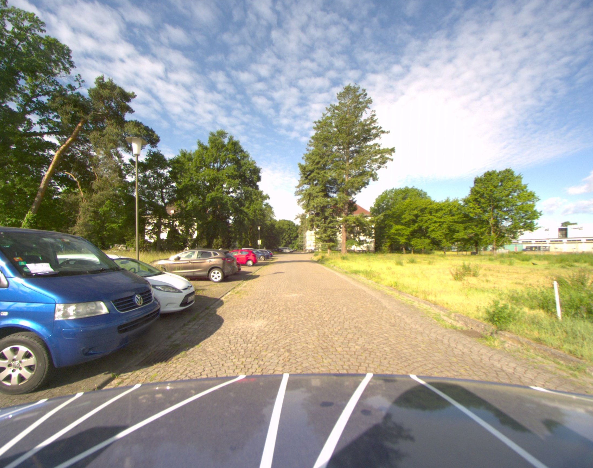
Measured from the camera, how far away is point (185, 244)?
67128 millimetres

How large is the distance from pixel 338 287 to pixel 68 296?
9065mm

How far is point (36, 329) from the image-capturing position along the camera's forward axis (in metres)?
2.47

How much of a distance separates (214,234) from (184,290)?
44.3 m

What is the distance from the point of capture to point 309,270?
1767 cm

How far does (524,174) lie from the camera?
32.4m

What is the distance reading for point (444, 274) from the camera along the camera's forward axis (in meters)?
14.9

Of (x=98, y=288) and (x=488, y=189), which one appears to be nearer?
(x=98, y=288)

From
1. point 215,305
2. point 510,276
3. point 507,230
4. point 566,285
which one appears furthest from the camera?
point 507,230

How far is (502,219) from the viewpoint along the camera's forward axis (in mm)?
32813

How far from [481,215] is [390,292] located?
3060cm

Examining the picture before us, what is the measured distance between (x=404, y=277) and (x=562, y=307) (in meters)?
8.76

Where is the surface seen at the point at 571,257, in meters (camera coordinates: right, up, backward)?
(26.36, -2.35, -24.77)

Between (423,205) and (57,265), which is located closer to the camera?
(57,265)

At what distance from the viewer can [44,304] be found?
259cm

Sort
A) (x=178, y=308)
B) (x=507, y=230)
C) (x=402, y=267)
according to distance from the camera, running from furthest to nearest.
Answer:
(x=507, y=230) > (x=402, y=267) > (x=178, y=308)

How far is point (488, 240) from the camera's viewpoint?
3855 centimetres

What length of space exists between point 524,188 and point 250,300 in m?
37.5

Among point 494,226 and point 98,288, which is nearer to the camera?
point 98,288

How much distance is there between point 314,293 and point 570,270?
62.4 ft

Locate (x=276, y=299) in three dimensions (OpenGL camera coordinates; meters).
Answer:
(-0.70, -2.19, -8.03)

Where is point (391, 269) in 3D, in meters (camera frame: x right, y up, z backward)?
(6.71, -2.55, -17.68)

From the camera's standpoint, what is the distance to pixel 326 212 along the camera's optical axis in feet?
143
